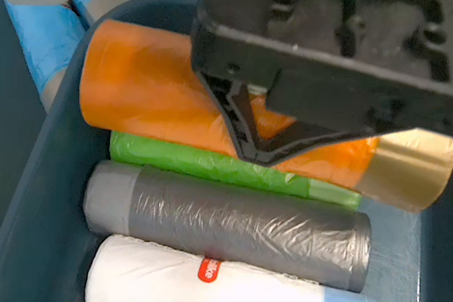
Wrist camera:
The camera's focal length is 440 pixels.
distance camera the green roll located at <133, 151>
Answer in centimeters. 26.5 centimeters.
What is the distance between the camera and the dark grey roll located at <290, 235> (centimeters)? 22.7 centimeters.
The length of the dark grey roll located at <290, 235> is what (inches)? 6.1 inches.
